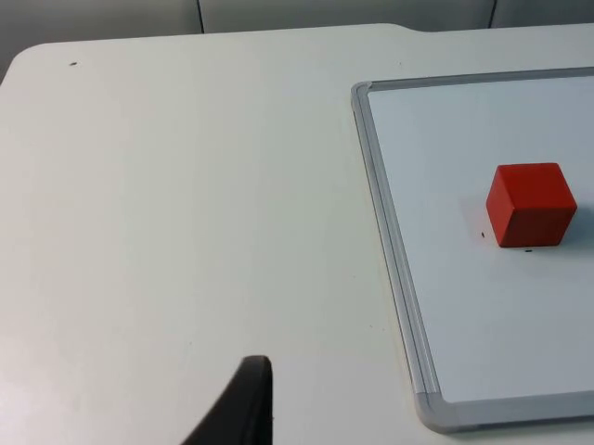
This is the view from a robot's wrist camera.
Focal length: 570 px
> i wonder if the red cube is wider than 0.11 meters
no
